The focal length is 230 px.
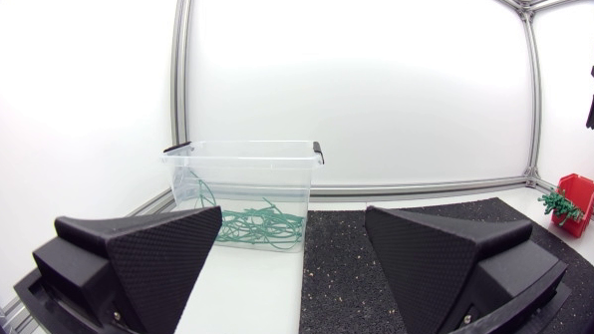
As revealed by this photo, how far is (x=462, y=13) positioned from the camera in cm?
47.6

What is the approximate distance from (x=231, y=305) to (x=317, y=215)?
292 millimetres

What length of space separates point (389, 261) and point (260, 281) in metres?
0.275

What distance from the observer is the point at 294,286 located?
29.7 cm

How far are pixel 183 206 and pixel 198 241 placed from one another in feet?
1.114

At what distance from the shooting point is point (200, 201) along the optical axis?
0.367 m

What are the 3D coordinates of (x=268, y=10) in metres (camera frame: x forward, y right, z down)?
(0.531, -0.080, -0.445)

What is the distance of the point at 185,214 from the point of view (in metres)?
0.075

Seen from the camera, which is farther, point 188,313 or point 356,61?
point 356,61

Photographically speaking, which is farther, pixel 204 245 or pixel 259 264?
pixel 259 264

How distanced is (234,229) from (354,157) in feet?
1.292

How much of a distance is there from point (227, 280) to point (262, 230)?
4.19 inches

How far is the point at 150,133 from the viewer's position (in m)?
0.484

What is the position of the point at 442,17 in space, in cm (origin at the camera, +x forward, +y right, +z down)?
(49.3, 47.2, -46.7)

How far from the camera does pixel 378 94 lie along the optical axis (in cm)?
57.8

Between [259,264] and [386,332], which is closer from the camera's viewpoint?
[386,332]

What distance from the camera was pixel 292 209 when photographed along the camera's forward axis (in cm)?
35.6

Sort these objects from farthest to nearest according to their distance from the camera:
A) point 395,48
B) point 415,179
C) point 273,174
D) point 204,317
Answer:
point 415,179 → point 395,48 → point 273,174 → point 204,317

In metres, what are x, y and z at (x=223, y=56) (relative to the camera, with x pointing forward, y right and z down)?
(0.573, -0.212, -0.317)

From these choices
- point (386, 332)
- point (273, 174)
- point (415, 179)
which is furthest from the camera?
point (415, 179)

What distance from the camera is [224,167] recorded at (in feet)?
1.078

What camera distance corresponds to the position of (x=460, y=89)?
1.810 feet

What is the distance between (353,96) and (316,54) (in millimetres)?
154
